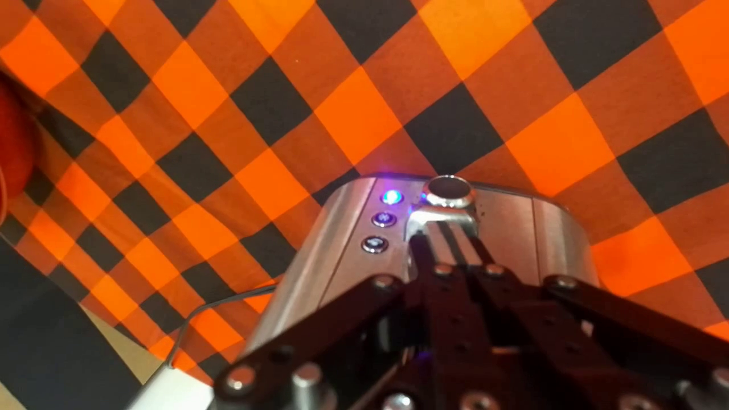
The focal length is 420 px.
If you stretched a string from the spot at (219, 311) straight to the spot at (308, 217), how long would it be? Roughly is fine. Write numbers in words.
Fourteen centimetres.
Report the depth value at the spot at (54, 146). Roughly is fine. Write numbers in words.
Thirty-two centimetres.
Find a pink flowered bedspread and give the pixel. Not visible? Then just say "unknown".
unknown
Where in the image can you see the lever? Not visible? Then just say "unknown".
(443, 216)
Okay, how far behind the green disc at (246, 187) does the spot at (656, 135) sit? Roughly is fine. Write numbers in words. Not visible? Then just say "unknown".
unknown
